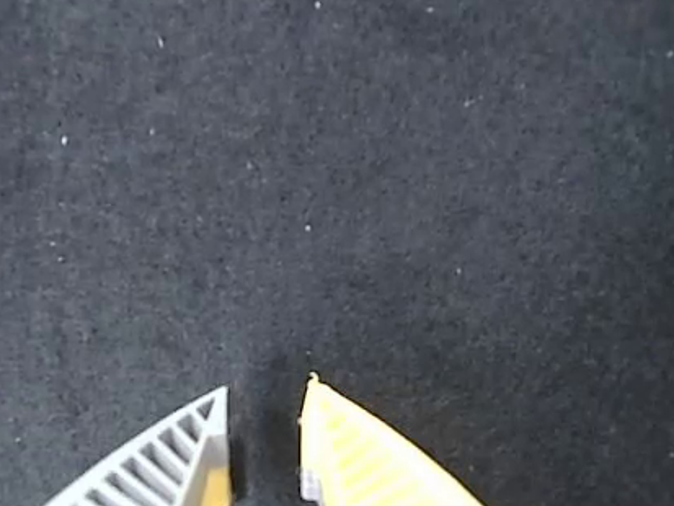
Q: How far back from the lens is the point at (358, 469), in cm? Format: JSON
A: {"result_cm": 10.1}
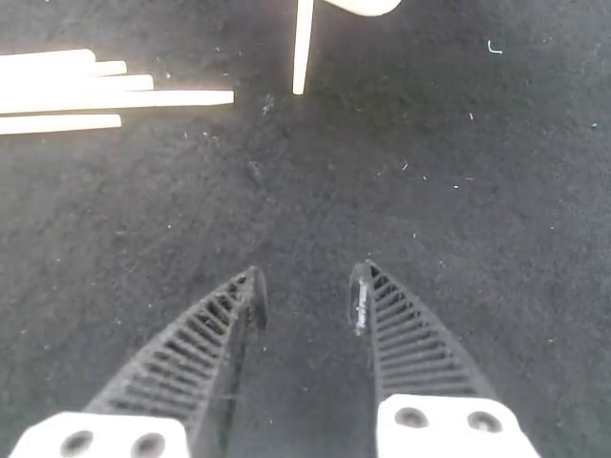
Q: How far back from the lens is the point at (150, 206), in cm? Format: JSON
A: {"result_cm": 9.4}
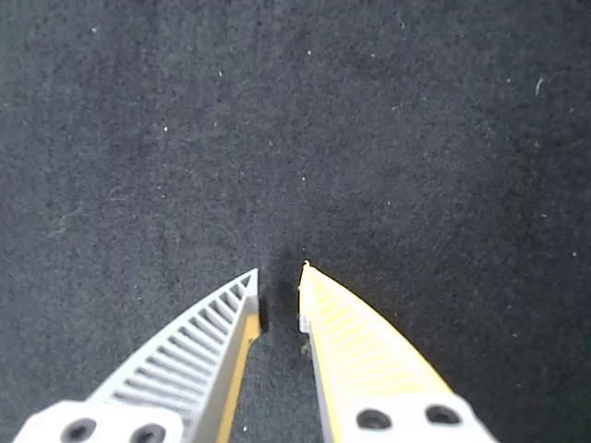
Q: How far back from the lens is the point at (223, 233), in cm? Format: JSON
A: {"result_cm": 12.7}
